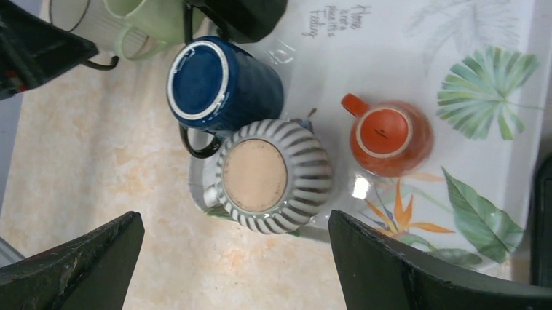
Input: Find: distance between gripper tips and the blue mug at (224, 89). Reply in plain English.
Output: Straight-line range from the fingertips to the blue mug at (224, 89): 14.3 cm.
Input: Estimate the straight-line distance from the gripper tips to the orange mug at (392, 137). Reply in plain English.
Output: Measured at the fingertips, my distance to the orange mug at (392, 137) is 14.2 cm.
